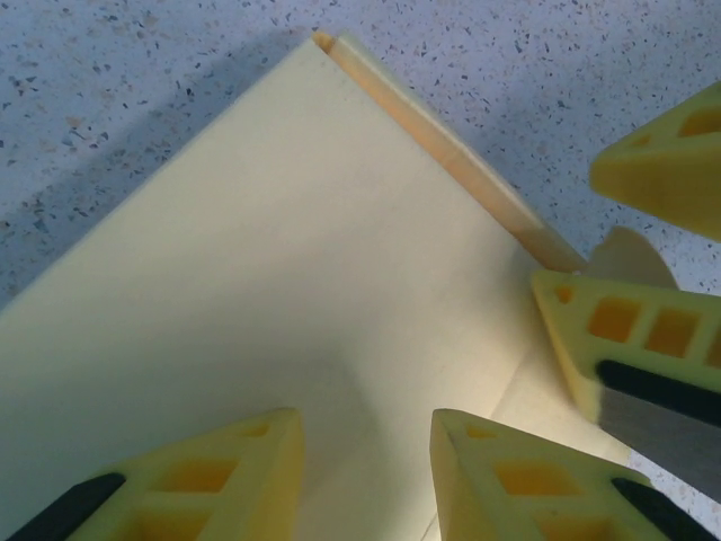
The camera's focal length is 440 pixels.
Question: How far away does the point at [679, 426] sit from the point where this was shot?
Answer: Roughly 3 inches

Question: For my depth test, please say which of the point at [121, 313] and the point at [434, 102] is the farther object.
Answer: The point at [434, 102]

Question: I'm wondering how far the point at [692, 24] is from the point at [434, 102].
Answer: Roughly 7 inches

Question: Work out which of the point at [692, 24] and the point at [531, 354] is closer to the camera.
Answer: The point at [531, 354]

